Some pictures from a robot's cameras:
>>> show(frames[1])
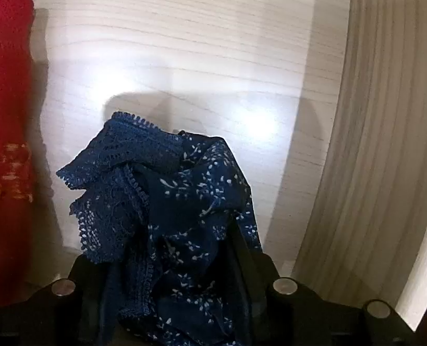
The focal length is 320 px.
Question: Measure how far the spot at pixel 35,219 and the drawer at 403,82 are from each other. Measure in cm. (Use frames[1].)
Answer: Around 15.3 cm.

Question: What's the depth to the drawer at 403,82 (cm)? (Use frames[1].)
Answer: Around 9.6 cm.

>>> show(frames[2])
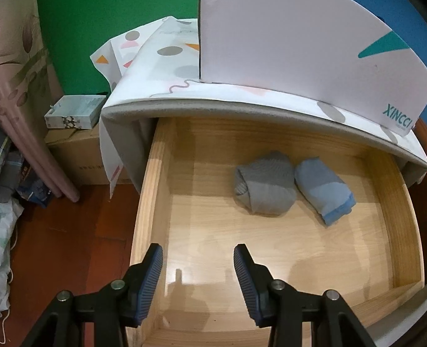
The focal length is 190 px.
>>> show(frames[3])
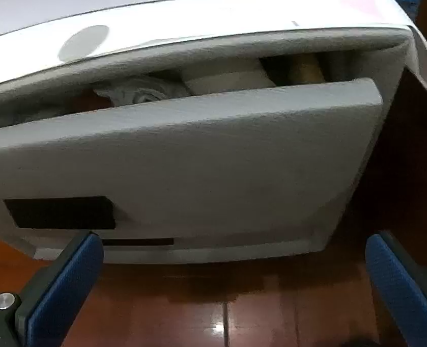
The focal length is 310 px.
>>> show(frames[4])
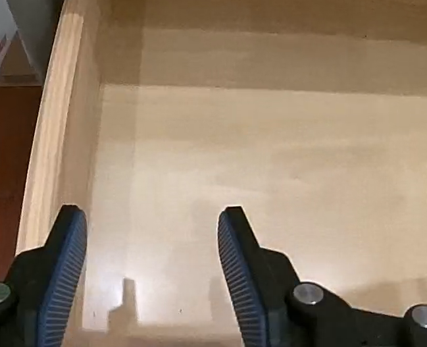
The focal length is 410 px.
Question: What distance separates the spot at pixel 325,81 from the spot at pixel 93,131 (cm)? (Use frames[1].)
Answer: Around 9.8 cm.

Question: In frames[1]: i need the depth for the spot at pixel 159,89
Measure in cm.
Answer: Around 11.8 cm.

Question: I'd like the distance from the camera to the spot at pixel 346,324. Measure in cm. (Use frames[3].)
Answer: Around 43.8 cm.

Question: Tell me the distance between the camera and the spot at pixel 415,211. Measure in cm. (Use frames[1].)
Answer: Around 8.5 cm.

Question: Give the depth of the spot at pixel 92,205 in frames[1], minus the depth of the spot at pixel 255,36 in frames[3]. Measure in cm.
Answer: -4.5 cm.

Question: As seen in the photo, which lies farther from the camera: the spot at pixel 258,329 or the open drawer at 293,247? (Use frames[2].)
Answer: The open drawer at 293,247.

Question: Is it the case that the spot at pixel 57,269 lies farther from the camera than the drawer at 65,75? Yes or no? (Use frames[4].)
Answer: No.

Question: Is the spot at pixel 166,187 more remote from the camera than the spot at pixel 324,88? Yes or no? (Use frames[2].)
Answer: Yes.

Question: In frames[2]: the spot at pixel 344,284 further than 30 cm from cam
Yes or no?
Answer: No.

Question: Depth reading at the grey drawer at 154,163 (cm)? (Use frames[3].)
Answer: Around 17.1 cm.

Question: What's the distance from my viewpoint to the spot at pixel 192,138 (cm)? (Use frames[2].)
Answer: Around 29.4 cm.

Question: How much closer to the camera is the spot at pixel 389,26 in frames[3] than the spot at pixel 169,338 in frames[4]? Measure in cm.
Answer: 9.8 cm.

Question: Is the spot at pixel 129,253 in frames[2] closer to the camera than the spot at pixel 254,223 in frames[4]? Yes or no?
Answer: No.

